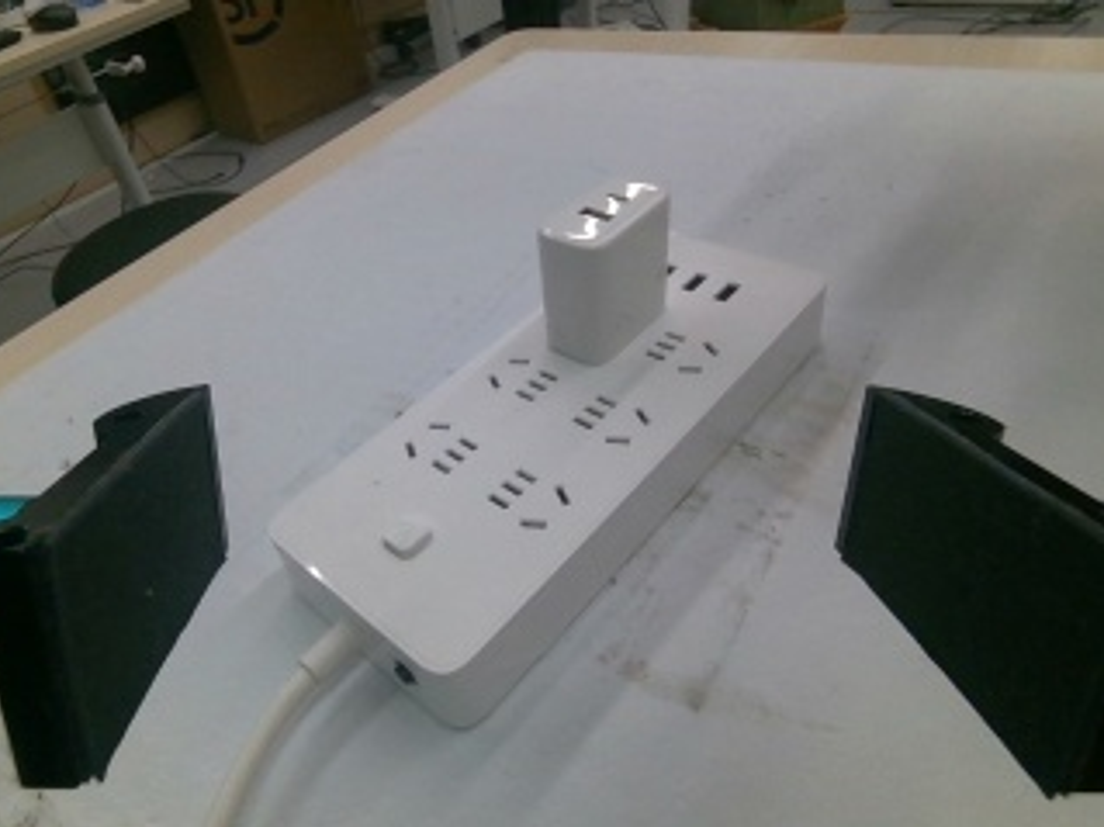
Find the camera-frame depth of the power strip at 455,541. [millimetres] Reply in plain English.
From the lens, the power strip at 455,541 is about 217 mm away.
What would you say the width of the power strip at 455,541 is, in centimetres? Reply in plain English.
Width-wise, the power strip at 455,541 comes in at 8.9 cm.
